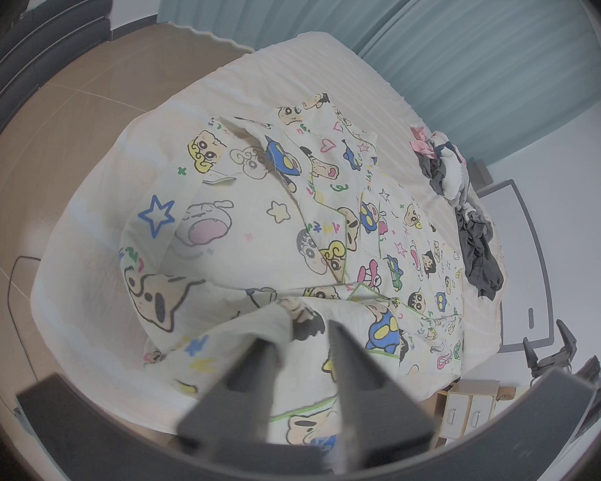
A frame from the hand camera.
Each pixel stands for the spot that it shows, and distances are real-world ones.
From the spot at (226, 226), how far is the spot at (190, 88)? Just about 21.1 centimeters.
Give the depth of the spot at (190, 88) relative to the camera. About 16.8 centimeters from the camera.
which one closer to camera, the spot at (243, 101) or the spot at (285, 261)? Closer: the spot at (285, 261)
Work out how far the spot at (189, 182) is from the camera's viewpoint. I'd say 13.0 centimeters.
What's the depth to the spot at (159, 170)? It's 12.2 centimeters away.
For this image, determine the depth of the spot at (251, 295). Roughly 12.3 centimeters.
